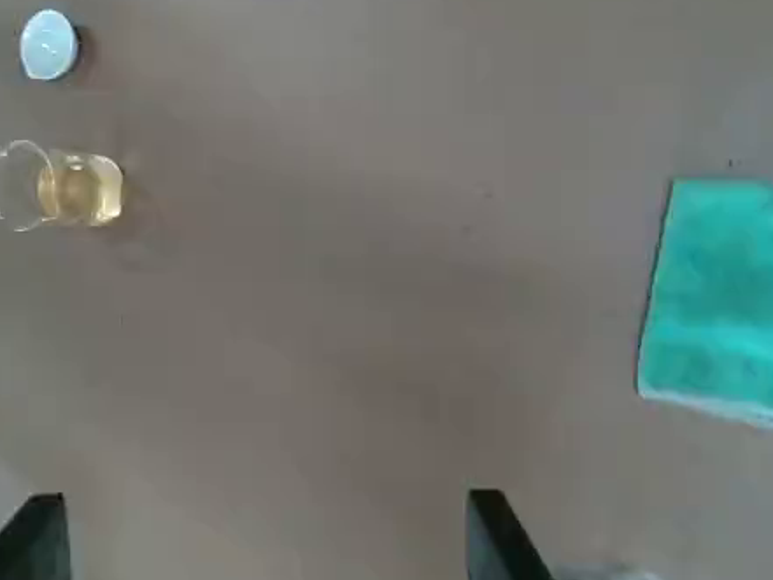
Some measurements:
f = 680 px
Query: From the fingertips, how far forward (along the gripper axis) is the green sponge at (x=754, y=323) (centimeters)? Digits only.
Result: 27
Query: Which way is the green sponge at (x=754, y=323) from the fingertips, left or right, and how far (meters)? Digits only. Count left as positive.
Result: -0.29
